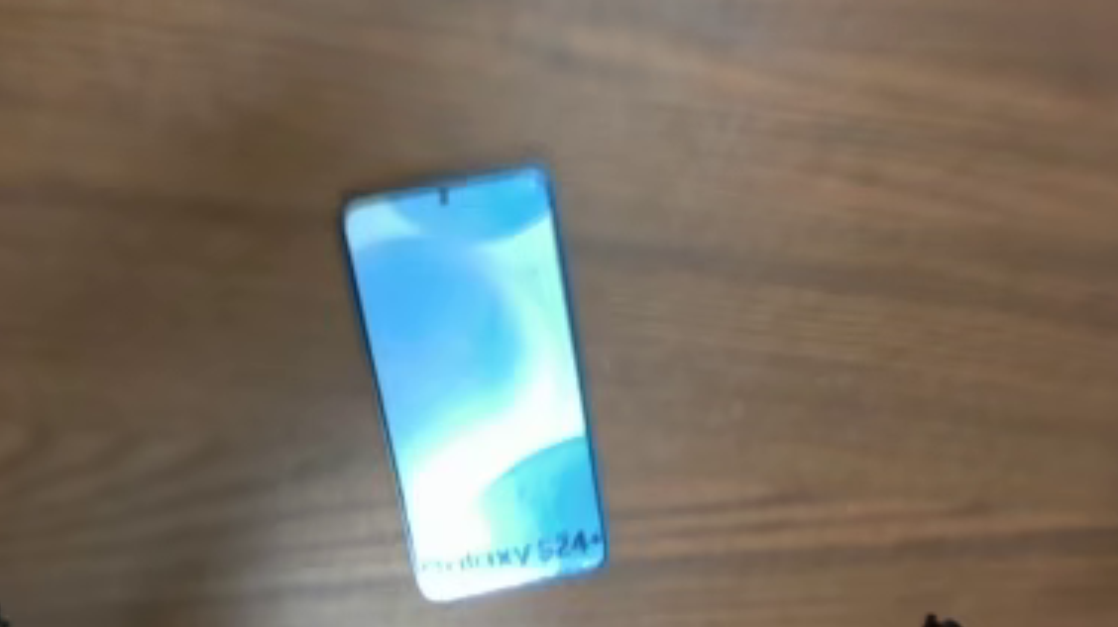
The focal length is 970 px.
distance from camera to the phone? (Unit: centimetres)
33.8 centimeters.

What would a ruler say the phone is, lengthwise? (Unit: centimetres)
15.5 centimeters.

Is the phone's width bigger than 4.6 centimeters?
Yep.

